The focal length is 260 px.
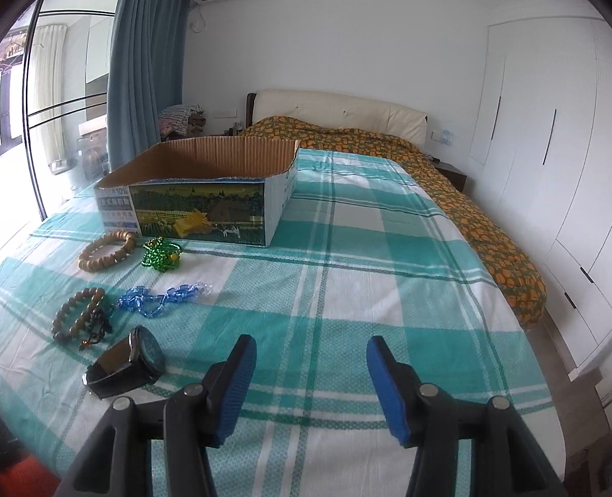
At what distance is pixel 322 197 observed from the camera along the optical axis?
1.456 ft

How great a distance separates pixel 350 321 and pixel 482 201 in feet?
8.585

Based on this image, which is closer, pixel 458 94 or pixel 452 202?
pixel 452 202

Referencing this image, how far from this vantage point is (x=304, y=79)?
2.115m

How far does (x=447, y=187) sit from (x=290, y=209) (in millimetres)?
1587

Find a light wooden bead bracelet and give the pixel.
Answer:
[107, 250]

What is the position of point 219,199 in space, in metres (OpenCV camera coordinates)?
(-0.095, -0.056, 0.270)

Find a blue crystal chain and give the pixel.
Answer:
[160,298]

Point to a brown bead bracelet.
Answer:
(78, 315)

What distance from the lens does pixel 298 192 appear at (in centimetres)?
45.6

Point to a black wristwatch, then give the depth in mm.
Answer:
(127, 363), 129 mm

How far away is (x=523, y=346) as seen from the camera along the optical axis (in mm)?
184

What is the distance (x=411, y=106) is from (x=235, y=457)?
9.221 ft

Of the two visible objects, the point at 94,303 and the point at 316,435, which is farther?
the point at 94,303

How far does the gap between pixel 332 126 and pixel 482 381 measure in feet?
7.780

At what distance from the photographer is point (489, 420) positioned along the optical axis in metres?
0.048

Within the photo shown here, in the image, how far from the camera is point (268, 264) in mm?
278

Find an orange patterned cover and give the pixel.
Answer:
(461, 192)

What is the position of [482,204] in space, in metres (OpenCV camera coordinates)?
(1.753, -0.484, 2.098)

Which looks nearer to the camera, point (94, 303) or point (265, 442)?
point (265, 442)

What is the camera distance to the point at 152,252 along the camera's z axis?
0.260 meters

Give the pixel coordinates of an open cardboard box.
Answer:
(198,208)

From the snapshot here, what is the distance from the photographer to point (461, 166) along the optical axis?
2.431 metres
